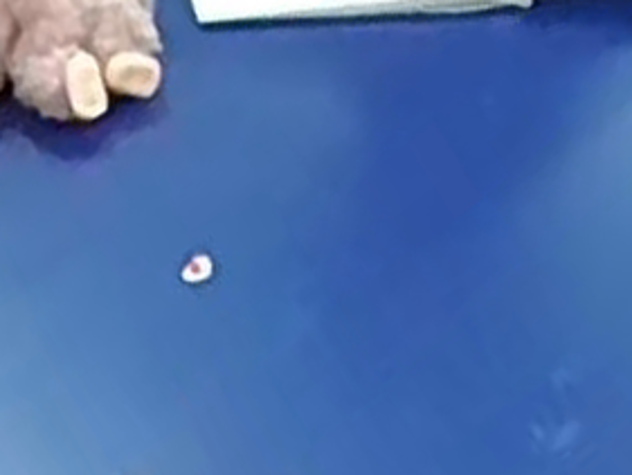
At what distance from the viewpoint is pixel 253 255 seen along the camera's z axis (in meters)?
0.612

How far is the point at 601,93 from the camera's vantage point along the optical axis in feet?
2.464

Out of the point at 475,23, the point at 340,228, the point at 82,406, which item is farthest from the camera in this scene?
the point at 475,23

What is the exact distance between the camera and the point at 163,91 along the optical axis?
681 mm

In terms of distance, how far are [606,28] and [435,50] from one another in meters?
0.084

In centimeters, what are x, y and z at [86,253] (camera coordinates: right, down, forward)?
(-7.8, 0.5, 60.8)

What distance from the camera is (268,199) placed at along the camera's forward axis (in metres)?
0.633

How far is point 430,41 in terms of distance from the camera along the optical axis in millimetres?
728

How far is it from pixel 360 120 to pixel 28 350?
17.1cm

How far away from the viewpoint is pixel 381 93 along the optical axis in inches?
27.35

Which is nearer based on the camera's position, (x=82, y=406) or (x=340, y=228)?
(x=82, y=406)

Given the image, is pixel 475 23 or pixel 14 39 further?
pixel 475 23

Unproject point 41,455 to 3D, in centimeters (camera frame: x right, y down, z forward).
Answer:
(-8.4, 6.6, 54.6)

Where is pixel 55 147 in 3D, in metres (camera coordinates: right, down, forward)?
(-0.096, -0.033, 0.654)

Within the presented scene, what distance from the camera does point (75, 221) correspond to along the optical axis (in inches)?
24.46

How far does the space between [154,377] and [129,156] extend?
0.374ft

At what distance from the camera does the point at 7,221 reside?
621mm

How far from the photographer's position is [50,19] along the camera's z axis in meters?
0.662

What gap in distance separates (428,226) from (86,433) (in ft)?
0.516

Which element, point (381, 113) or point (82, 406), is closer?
point (82, 406)

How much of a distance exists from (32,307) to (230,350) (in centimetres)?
6.7

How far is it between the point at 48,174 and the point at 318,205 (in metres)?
0.098

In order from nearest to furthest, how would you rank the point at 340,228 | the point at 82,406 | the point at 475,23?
1. the point at 82,406
2. the point at 340,228
3. the point at 475,23
